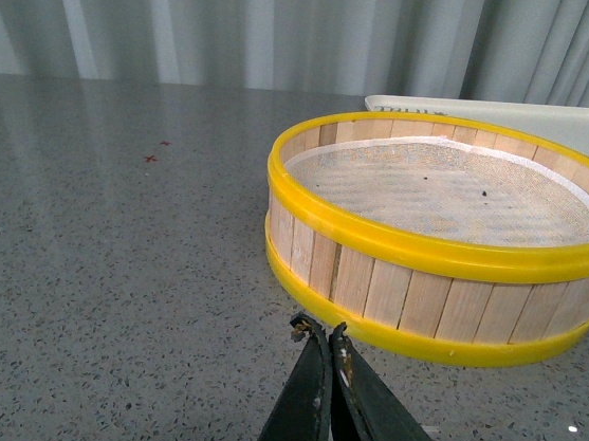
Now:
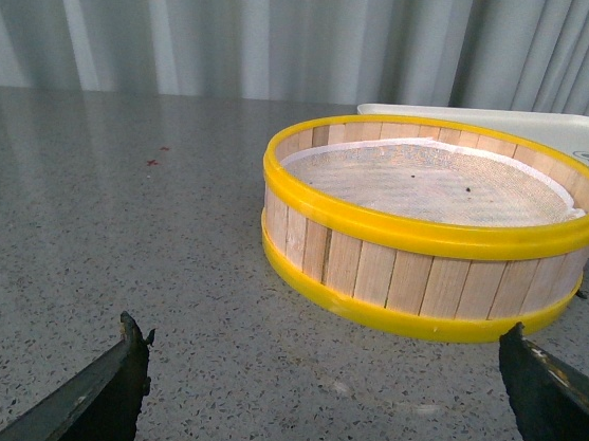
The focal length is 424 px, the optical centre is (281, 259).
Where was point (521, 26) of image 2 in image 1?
[539, 14]
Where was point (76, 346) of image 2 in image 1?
[66, 368]
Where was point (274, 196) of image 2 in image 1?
[279, 203]
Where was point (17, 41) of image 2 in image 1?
[12, 27]
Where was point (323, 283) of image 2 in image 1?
[330, 300]
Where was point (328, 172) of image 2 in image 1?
[335, 173]
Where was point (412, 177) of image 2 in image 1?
[425, 179]
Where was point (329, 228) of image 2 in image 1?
[338, 244]
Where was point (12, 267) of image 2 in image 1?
[0, 276]
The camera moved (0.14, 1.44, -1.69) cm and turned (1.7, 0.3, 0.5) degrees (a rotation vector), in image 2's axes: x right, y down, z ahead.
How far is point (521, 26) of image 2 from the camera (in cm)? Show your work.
Same point in image 1: (539, 14)
Lens distortion: small
Without the rotation = (539, 14) rotated by (-1.7, -0.3, -0.5) degrees = (530, 29)
Parallax in x = 530 − 521 = 9 px, too small to triangulate
Depth ≈ 64.0 cm
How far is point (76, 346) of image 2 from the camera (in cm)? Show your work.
Same point in image 1: (66, 368)
Lens distortion: small
Without the rotation = (66, 368) rotated by (-1.7, -0.3, -0.5) degrees = (62, 384)
Parallax in y = 384 − 346 = 38 px
Pixels from centre = 384 − 259 = 125 px
Depth = (focal length × move down − pixels from centre × move ahead) ÷ parallax = (424 × 1.44 − 125 × (-1.69)) ÷ 38 = (610.56 − (-211.25)) ÷ 38 = 821.81 ÷ 38 = 21.6 cm
